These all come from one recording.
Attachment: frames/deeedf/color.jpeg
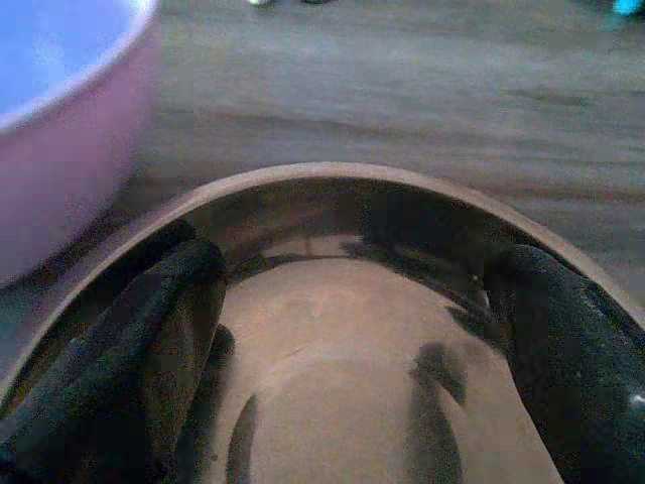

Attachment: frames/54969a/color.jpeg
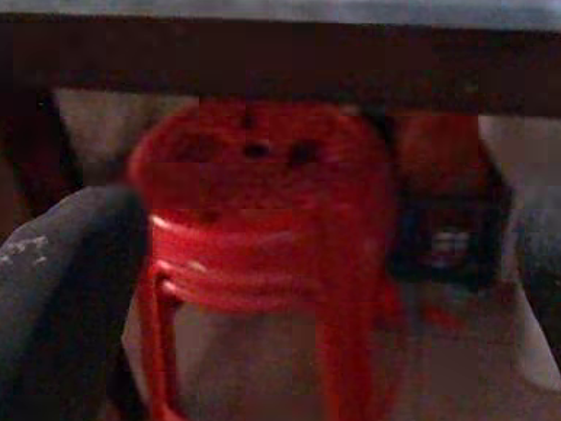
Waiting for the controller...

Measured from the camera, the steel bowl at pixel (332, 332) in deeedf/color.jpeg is 0.115 m away.
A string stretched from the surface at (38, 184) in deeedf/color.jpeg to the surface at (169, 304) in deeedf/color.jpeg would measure 0.036 m.
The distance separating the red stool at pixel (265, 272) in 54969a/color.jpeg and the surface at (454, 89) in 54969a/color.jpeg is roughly 0.252 m.
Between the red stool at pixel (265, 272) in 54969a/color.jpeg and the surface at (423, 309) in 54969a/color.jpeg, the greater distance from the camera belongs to the surface at (423, 309) in 54969a/color.jpeg.
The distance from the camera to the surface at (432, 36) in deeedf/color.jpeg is 0.232 m.
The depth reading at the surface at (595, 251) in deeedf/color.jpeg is 0.139 m.
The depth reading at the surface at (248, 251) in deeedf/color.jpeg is 0.119 m.
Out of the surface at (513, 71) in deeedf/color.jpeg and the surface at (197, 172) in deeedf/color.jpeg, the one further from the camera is the surface at (513, 71) in deeedf/color.jpeg.
